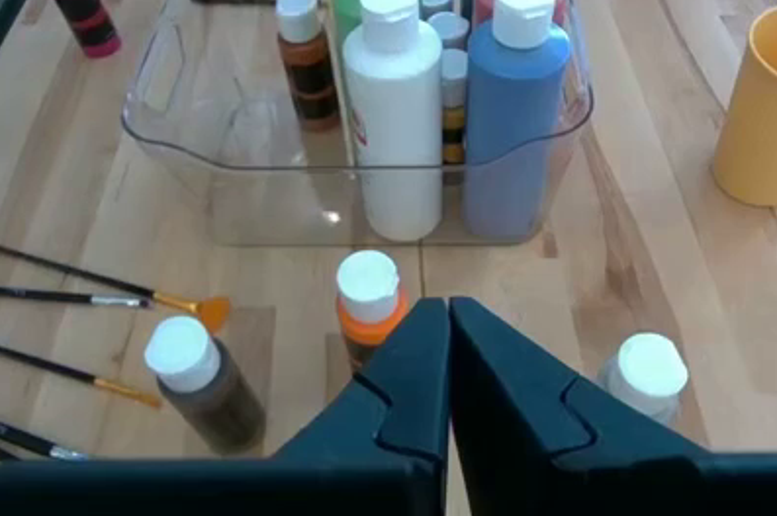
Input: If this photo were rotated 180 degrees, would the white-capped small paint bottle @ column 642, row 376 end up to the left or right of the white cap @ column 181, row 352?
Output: left
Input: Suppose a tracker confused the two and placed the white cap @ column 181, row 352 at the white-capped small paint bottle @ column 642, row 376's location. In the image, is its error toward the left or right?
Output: right
